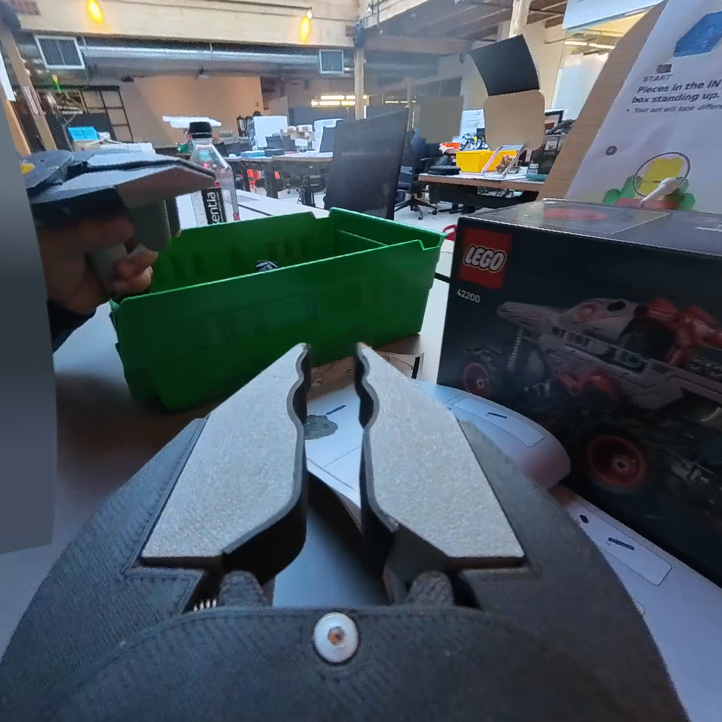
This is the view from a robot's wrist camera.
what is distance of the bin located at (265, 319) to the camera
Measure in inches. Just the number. 11.6
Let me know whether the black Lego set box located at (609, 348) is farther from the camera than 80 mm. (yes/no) Yes.
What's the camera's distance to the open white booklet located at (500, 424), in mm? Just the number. 221
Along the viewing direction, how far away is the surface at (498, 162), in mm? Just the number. 2176
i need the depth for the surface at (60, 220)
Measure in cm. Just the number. 24.9
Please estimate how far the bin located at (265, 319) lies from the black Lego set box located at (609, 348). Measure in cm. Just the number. 22.4
